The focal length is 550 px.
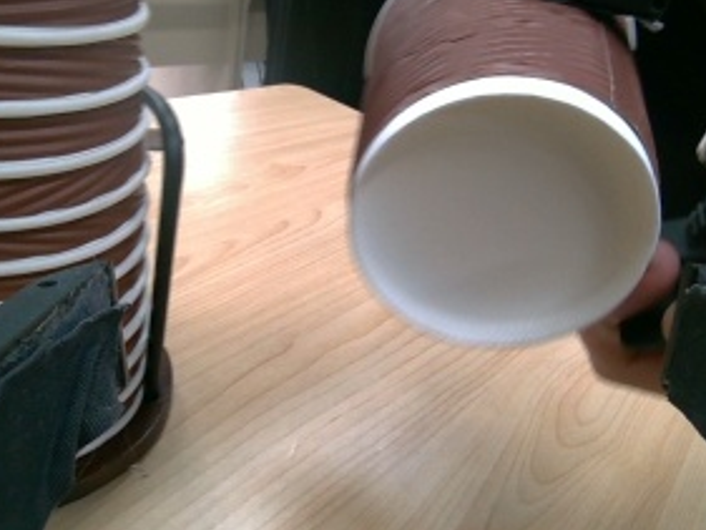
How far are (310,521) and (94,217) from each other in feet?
0.438

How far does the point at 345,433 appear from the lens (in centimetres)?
23.9

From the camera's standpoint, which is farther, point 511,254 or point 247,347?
point 247,347

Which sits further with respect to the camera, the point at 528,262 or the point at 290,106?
the point at 290,106

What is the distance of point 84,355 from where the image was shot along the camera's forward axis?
0.074 metres

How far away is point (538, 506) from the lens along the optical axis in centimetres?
22.8

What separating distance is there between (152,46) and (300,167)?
1.491 metres

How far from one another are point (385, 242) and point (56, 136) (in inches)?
3.37

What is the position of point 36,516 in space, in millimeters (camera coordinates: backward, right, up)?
(-66, -40, -31)

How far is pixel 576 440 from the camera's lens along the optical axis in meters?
0.264

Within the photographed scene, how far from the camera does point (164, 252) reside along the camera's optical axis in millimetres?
186

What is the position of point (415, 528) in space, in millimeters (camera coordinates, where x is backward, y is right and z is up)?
(-208, 24, -101)

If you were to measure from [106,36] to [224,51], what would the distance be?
1.931m

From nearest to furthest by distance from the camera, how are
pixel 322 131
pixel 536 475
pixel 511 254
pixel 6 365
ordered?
pixel 6 365 → pixel 511 254 → pixel 536 475 → pixel 322 131

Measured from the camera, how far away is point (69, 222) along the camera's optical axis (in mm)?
144

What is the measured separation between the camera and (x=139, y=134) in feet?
0.520

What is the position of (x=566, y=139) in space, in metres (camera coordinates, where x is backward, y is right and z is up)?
(-0.106, 0.041, 0.024)

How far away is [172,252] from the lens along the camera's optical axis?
188 mm

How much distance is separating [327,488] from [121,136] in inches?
5.93

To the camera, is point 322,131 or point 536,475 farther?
point 322,131

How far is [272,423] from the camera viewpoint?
0.777ft

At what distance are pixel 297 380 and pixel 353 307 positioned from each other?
71 mm

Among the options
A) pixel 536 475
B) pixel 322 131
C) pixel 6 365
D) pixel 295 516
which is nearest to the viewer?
pixel 6 365
